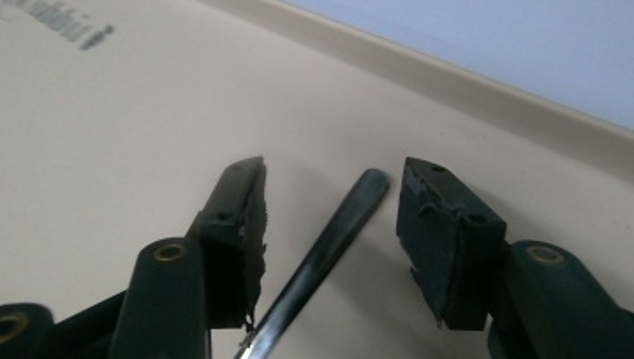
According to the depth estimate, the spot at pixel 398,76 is one hundred thirty-seven millimetres from the camera.
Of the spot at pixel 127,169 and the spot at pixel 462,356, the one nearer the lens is the spot at pixel 462,356.
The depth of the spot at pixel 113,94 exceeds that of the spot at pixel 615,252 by sixty-five millimetres.
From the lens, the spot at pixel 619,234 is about one hundred eight millimetres away.
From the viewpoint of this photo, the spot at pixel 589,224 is one hundred ten millimetres away.
